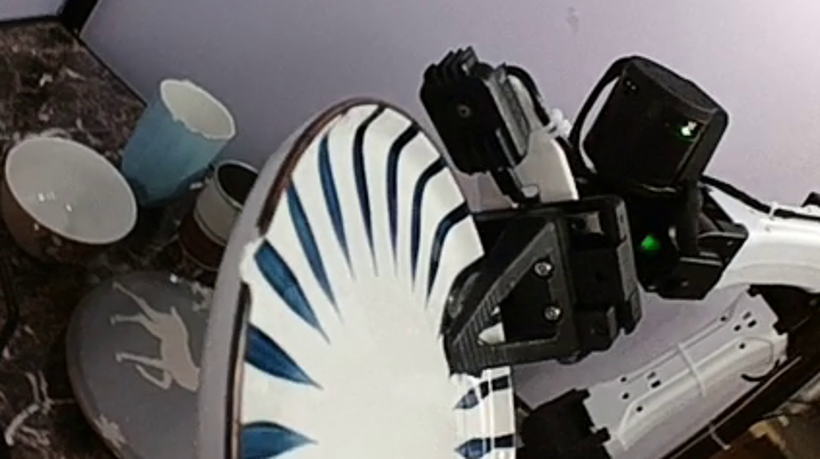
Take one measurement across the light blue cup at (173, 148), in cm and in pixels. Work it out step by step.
Real size ≈ 7.7 cm
Edge pixels: (140, 121), (204, 172)
Size in the image = √((204 - 140)² + (172 - 121)²) = 82 px
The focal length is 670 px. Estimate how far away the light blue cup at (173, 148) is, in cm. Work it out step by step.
Depth = focal length × real size / size in the image = 670 × 7.7 / 82 = 62.9 cm
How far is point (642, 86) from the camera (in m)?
0.31
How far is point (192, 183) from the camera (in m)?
0.64
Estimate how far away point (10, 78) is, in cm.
64.9
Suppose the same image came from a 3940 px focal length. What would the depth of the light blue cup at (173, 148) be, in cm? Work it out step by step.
Depth = focal length × real size / size in the image = 3940 × 7.7 / 82 = 370.0 cm
